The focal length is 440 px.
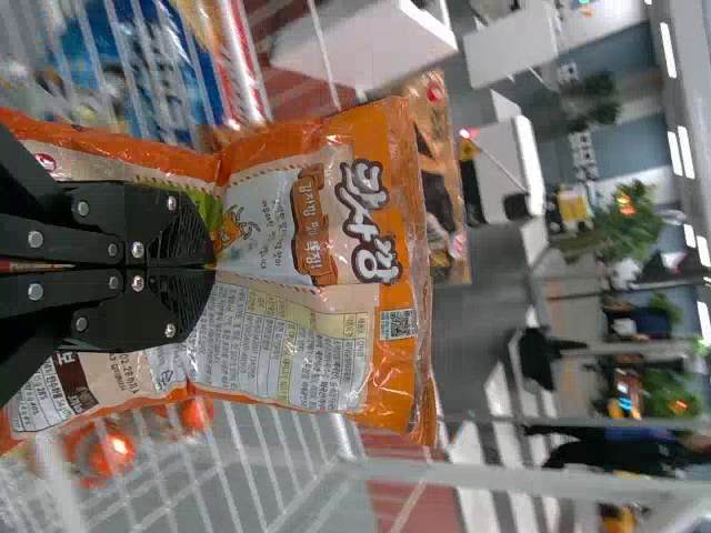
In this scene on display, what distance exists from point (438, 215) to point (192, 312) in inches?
8.67

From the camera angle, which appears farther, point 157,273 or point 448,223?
point 448,223

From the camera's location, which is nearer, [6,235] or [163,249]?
[6,235]

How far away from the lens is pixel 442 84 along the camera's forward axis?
31.9 centimetres

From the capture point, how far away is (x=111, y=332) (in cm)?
12.4

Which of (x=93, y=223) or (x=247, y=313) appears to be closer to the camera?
(x=93, y=223)

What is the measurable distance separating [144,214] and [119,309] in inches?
1.16

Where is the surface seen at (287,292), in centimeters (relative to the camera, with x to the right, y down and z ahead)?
(-2.8, 1.1, 17.0)

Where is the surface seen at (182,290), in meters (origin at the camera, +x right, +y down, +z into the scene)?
(-0.062, 0.009, 0.152)

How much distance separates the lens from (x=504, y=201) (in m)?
3.161

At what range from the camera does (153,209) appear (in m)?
0.137

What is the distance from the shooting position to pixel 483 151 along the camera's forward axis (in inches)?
124.84

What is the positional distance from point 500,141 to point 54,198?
3.281 m

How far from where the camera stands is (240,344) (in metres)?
0.175

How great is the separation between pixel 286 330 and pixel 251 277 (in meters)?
0.025

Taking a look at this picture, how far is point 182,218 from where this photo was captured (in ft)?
0.498

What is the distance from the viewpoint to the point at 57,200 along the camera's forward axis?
10.8cm
